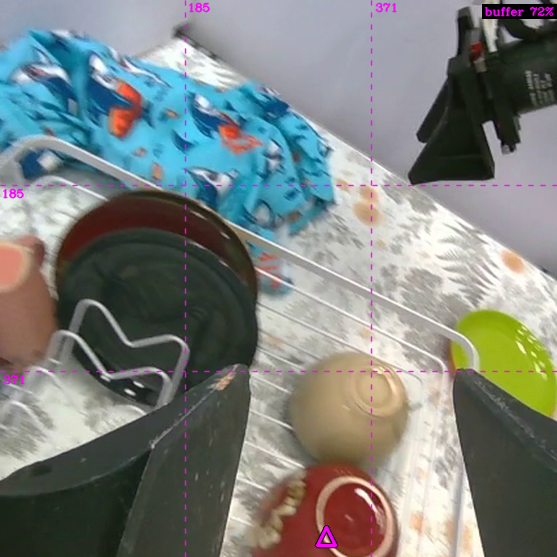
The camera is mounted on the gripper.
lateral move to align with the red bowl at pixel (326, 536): 1.8 centimeters to the left
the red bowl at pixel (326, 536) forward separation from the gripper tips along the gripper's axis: 2.1 centimeters
